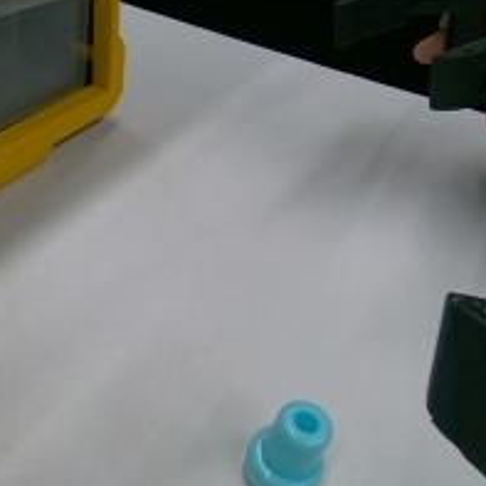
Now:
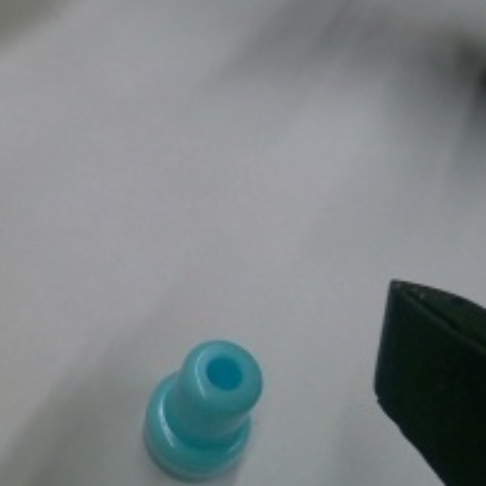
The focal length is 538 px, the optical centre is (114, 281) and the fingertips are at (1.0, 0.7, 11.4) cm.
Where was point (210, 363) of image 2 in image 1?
[296, 415]
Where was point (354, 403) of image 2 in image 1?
[416, 445]
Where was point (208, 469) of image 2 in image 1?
out of view
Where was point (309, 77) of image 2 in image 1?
[357, 201]
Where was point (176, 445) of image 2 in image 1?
[270, 475]
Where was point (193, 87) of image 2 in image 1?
[265, 210]
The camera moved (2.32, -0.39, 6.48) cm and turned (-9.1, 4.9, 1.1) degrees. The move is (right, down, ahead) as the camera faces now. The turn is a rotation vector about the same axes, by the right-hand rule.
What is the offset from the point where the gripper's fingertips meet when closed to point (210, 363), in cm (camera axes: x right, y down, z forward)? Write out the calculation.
Match in image 1: (296, 415)
Lens distortion: small
Corrected for the turn = (296, 415) rotated by (9.1, -4.9, -1.1) degrees = (244, 322)
Parallax in y = 322 - 363 = -41 px
Pixels from centre = 322 - 281 = 41 px
Depth = (focal length * move down - pixels from centre * move ahead) / parallax = (538 * (-0.39) - 41 * 6.48) / (-41) = (-209.82 - 265.68) / (-41) = -475.5 / (-41) = 11.6 cm
Right of the camera = (x - centre x) * depth / focal length = (210 - 114) * 11.6 / 538 = 2.1 cm
Down from the camera = (y - centre y) * depth / focal length = (363 - 281) * 11.6 / 538 = 1.8 cm
Offset = (right, down, depth) - fingertips = (2.1, 1.8, 11.6) - (1.0, 0.7, 11.4) = (1.1, 1.1, 0.2) cm
Is that point where the fingertips would close? maybe
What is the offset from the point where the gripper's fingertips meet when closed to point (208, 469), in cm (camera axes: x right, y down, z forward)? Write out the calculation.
Match in image 1: out of view, so can't triangulate
Estimated depth ≈ 12.9 cm
Right of the camera = (x - centre x) * depth / focal length = (208 - 114) * 12.9 / 538 = 2.3 cm
Down from the camera = (y - centre y) * depth / focal length = (469 - 281) * 12.9 / 538 = 4.5 cm
Offset = (right, down, depth) - fingertips = (2.3, 4.5, 12.9) - (1.0, 0.7, 11.4) = (1.3, 3.8, 1.5) cm
Is that point where the fingertips would close? no
